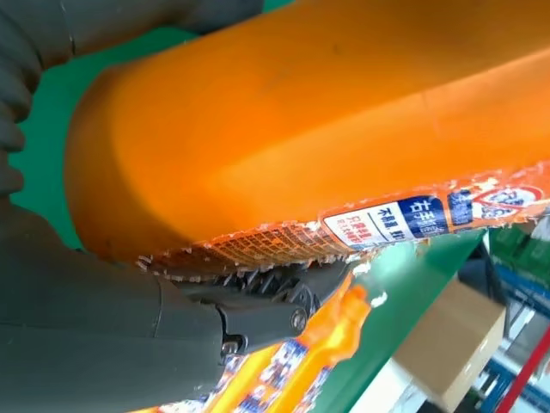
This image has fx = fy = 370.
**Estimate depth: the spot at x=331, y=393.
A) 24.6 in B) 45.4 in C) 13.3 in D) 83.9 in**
A

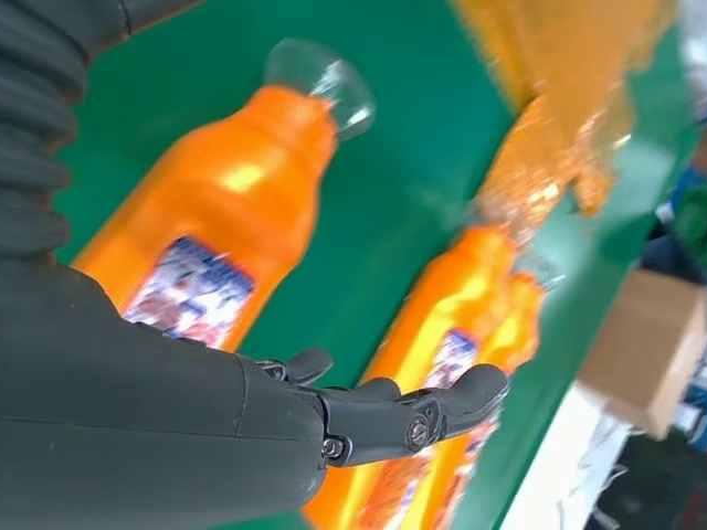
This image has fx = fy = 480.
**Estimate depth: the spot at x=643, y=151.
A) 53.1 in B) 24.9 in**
B

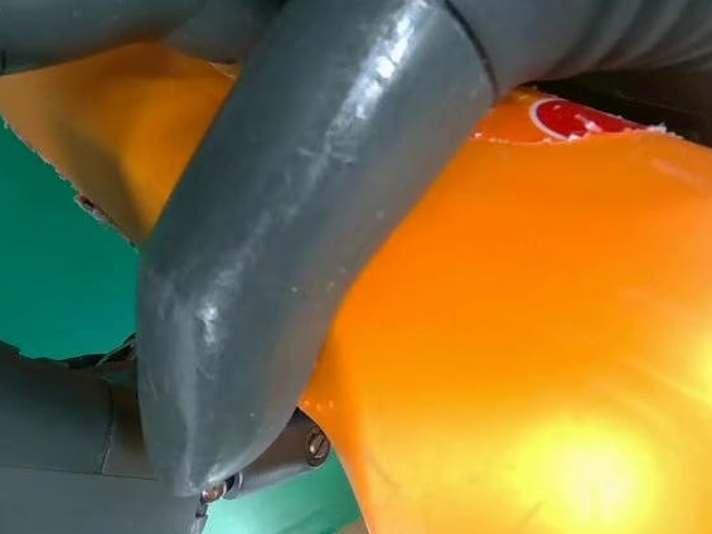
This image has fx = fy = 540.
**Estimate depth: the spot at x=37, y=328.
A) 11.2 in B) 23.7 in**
A

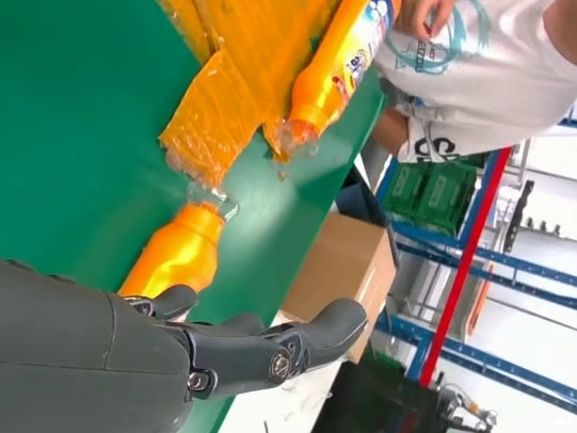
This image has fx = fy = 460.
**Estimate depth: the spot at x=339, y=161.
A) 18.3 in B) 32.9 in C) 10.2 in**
B

